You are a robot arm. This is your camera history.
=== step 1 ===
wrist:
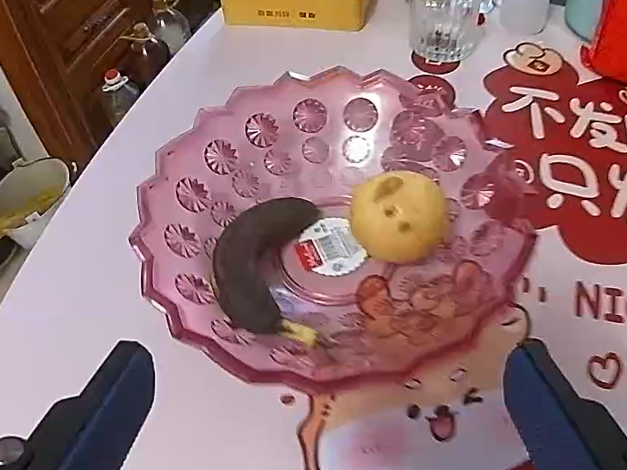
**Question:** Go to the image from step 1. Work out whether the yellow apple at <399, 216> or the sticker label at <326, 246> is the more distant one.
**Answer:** The sticker label.

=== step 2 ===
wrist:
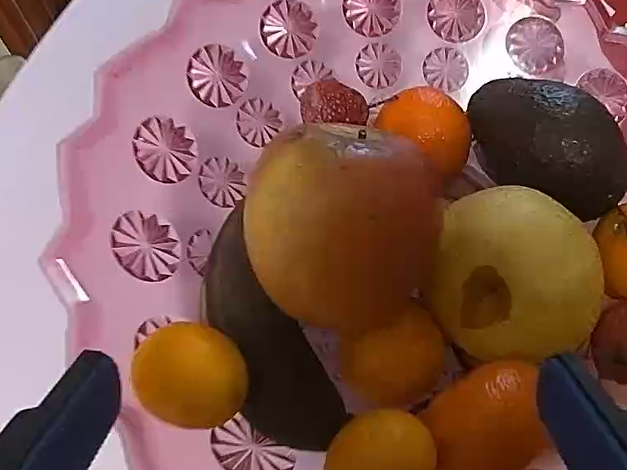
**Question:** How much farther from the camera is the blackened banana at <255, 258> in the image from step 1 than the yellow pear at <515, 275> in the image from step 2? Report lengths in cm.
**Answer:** 18.4 cm.

